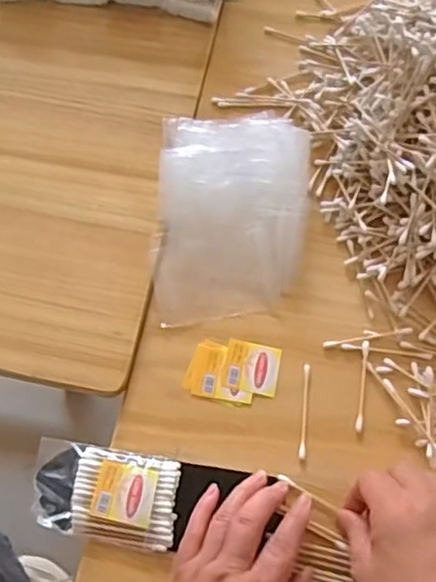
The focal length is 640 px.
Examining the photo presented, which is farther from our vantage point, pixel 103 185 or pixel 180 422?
pixel 103 185

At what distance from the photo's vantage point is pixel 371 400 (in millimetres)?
497

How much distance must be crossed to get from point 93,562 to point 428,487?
9.02 inches

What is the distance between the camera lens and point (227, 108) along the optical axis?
23.16 inches

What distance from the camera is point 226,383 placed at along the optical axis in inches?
19.60

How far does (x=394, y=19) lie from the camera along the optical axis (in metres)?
0.554

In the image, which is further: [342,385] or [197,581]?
[342,385]

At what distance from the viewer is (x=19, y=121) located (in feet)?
1.870

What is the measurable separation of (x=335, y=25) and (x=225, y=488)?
17.61 inches

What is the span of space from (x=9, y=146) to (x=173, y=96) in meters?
0.158

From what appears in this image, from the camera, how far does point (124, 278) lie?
1.709 feet

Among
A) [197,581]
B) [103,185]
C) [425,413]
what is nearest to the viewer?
[197,581]

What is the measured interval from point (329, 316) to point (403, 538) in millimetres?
186

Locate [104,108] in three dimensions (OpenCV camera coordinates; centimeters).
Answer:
(-10.5, -16.9, 58.0)

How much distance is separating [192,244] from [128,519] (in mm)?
217

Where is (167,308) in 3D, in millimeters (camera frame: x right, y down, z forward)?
(-42, 14, 522)

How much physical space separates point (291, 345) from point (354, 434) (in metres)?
0.081

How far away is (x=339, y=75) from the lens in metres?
0.586

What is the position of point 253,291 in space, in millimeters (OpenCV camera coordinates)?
(29, 0, 528)

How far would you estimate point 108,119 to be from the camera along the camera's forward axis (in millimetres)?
576

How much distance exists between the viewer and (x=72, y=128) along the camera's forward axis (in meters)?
0.572

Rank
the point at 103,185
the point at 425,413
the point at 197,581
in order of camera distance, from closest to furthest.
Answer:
1. the point at 197,581
2. the point at 425,413
3. the point at 103,185

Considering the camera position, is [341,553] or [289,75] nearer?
[341,553]
